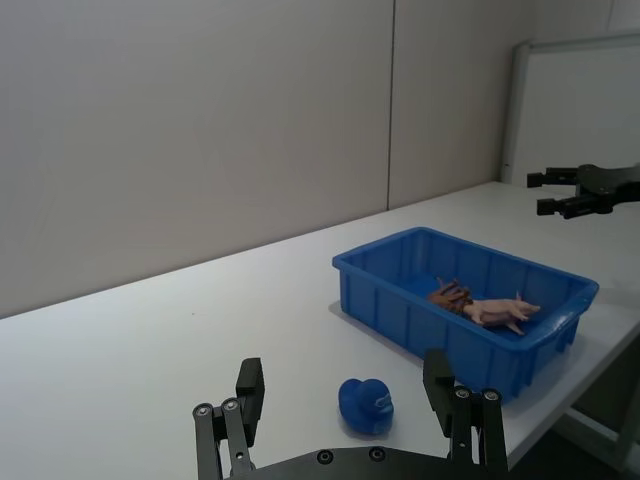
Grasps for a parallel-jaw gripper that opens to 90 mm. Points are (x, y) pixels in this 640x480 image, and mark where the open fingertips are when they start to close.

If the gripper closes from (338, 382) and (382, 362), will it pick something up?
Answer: No

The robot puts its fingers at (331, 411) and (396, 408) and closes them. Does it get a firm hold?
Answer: Yes

